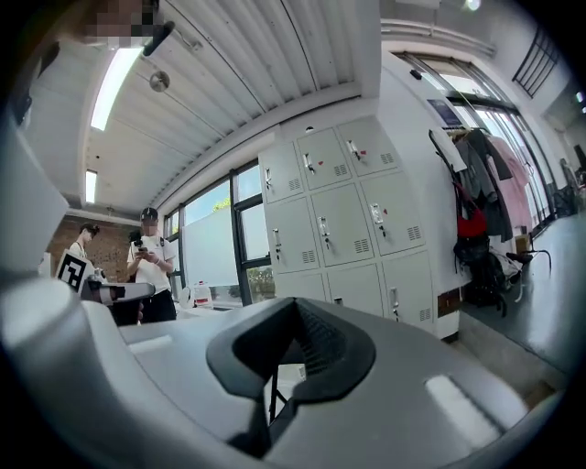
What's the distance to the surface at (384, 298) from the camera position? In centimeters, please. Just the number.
59.5
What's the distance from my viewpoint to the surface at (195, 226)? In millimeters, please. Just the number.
2343
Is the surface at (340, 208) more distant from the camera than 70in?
no
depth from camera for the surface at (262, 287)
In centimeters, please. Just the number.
171.2
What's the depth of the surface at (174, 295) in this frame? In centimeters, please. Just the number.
248.2
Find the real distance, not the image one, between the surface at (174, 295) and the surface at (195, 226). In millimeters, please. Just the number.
1899
